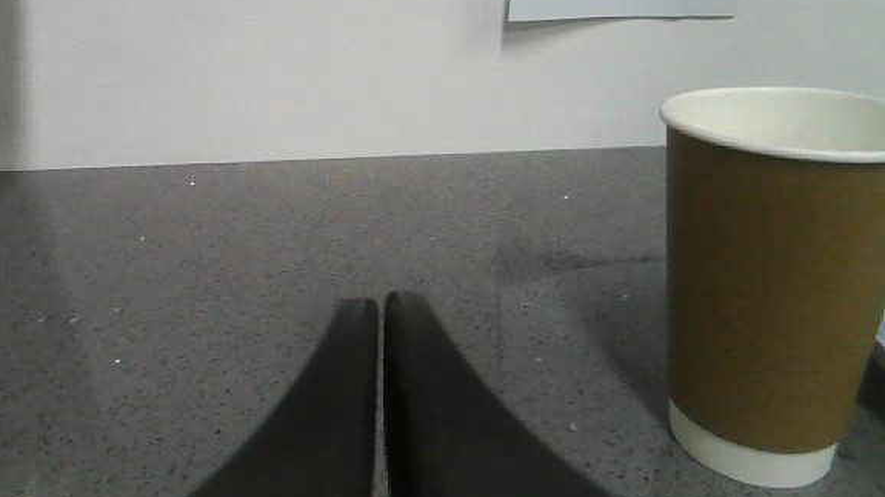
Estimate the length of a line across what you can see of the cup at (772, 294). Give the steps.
True span ≈ 14.9 cm
Edges: (772, 88), (772, 486)
Apparent span = 486 − 88 = 398 px
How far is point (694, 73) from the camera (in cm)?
65.7
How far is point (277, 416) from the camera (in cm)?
8.2
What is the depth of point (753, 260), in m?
0.252
